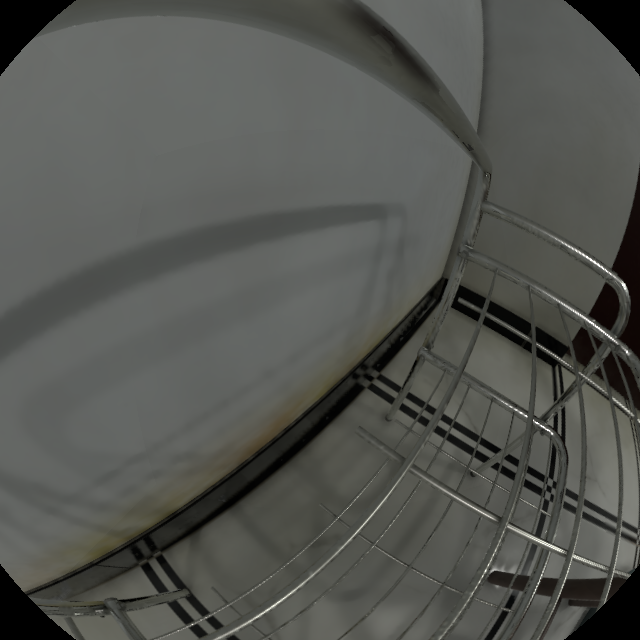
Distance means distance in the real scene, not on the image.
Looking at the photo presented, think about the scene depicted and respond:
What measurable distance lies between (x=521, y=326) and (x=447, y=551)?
0.758m

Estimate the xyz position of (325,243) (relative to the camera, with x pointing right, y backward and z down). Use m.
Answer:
(0.005, -0.215, -0.070)

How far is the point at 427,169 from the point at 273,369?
37.9cm

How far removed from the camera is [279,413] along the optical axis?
0.994 ft

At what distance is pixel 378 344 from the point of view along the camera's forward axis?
507 mm

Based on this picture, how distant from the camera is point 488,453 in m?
0.386

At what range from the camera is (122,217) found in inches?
3.19

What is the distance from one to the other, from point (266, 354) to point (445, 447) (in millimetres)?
431

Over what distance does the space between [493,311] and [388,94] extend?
0.816 m

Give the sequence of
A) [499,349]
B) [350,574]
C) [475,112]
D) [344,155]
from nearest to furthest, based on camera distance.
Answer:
[344,155], [350,574], [475,112], [499,349]

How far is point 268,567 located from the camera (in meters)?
0.224

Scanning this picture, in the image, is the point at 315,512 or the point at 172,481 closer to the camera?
the point at 172,481

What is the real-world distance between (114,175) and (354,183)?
0.642 ft

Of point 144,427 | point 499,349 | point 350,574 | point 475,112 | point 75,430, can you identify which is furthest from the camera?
point 499,349

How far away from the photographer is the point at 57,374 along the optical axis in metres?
0.075

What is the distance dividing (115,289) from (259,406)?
202 millimetres

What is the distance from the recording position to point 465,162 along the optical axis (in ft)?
1.634

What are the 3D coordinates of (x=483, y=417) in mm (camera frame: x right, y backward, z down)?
(397, -463, 237)

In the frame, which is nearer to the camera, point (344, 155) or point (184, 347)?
point (184, 347)

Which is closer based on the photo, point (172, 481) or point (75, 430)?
point (75, 430)

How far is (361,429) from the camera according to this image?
7.1 cm

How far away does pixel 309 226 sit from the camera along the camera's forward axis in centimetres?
18.8

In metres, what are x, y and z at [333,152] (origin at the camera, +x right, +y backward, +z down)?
(0.011, -0.164, -0.135)
